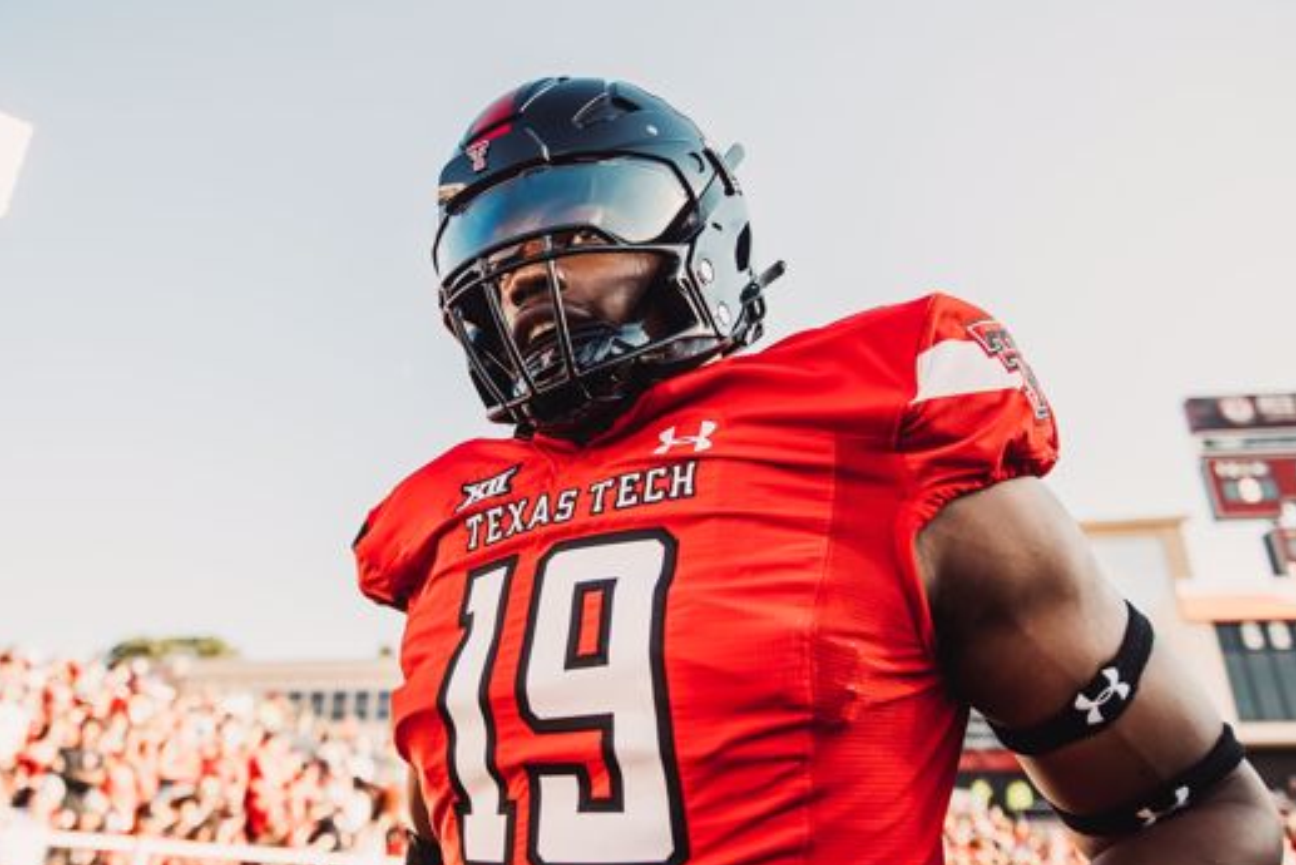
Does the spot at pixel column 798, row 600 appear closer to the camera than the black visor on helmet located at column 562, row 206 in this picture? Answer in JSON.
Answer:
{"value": true}
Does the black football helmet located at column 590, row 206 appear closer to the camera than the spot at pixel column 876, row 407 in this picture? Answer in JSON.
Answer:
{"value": false}
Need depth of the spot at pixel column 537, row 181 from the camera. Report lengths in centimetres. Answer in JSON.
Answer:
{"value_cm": 101}
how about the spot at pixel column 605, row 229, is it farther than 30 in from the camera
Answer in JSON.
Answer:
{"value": true}
